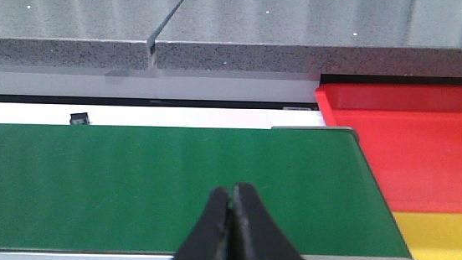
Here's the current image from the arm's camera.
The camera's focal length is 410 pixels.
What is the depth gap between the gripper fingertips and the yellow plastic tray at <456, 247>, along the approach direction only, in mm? 177 mm
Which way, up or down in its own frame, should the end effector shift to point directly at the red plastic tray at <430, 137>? down
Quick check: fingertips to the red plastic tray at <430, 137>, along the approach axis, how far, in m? 0.355 m
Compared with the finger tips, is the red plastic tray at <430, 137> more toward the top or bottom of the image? top
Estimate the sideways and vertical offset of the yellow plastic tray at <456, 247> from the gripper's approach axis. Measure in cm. right 17.8 cm / down 15.3 cm
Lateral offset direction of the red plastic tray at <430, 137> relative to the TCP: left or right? right
